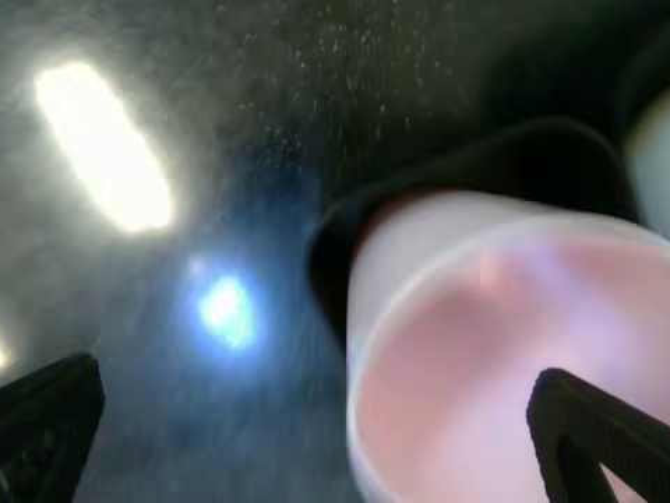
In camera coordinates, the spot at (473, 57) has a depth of 159mm.
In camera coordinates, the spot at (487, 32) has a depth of 158mm.
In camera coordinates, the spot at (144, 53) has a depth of 142mm.
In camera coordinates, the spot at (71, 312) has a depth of 164mm.
